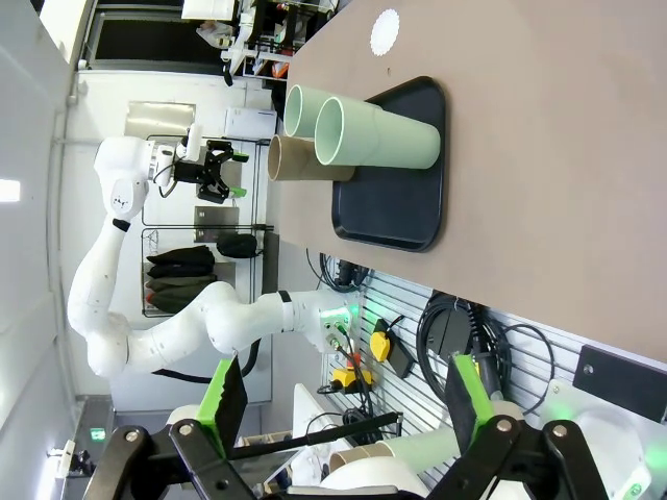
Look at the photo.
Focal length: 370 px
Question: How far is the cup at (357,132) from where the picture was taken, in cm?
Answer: 43

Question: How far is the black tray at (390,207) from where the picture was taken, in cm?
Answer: 61

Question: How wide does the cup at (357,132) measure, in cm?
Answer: 8

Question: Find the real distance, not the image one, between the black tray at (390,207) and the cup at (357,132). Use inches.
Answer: 8

